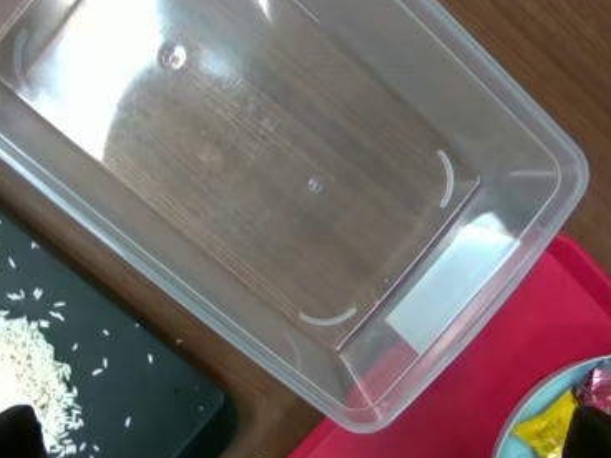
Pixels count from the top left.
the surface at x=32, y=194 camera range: 0.34 m.
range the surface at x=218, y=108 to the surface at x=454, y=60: 0.15 m.
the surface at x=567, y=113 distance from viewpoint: 0.37 m.
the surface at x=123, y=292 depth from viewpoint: 0.35 m.
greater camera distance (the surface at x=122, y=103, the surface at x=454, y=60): The surface at x=122, y=103.
